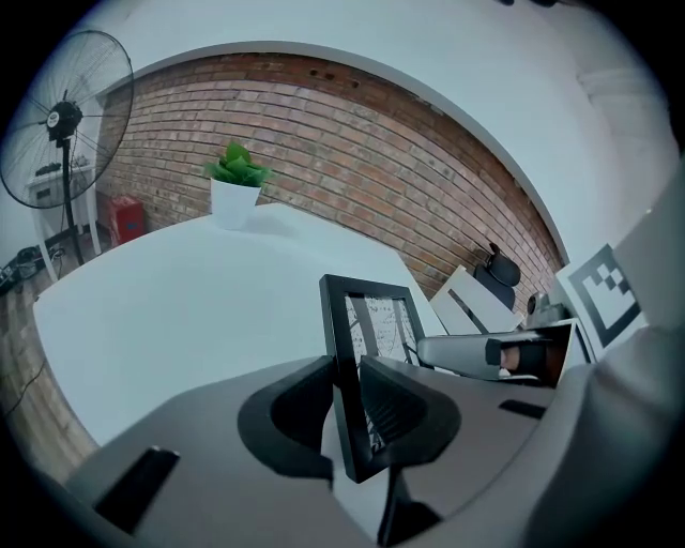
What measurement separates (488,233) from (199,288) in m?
1.147

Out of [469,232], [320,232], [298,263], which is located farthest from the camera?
[469,232]

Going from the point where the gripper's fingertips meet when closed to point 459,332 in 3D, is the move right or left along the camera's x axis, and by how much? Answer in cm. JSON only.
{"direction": "right", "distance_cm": 42.8}

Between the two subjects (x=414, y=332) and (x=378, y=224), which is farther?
(x=378, y=224)

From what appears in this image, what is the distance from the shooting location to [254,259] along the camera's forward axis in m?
0.253

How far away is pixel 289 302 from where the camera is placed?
209 millimetres

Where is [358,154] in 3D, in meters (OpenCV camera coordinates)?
(0.052, -0.496, 0.575)

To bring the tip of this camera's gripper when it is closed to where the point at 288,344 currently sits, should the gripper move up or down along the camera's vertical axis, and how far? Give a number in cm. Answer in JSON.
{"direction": "down", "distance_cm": 2.0}

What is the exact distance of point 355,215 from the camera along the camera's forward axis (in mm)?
693

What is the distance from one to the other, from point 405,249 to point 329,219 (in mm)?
393

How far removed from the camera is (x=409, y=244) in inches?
29.65

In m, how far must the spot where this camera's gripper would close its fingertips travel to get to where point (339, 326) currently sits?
0.021

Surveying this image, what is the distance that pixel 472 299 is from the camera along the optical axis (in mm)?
522

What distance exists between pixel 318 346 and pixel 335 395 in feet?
0.242

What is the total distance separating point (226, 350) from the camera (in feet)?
0.398

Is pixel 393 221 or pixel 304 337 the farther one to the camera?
pixel 393 221

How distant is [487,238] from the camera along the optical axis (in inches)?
28.44

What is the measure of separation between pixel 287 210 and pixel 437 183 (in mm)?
666

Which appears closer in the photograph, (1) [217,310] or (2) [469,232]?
(1) [217,310]

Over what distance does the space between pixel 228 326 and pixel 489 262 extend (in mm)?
1012

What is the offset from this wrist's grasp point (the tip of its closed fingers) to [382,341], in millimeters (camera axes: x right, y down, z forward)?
(24, 5, 23)

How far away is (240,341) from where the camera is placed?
13.5 centimetres

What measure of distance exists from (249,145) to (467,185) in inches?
40.04

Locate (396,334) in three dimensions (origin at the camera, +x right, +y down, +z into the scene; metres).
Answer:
(0.047, 0.055, 0.141)

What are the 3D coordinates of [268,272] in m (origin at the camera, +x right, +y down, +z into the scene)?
(-0.122, -0.004, 0.240)

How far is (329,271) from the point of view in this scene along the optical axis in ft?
1.055

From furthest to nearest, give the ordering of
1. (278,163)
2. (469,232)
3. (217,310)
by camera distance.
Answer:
(469,232), (278,163), (217,310)
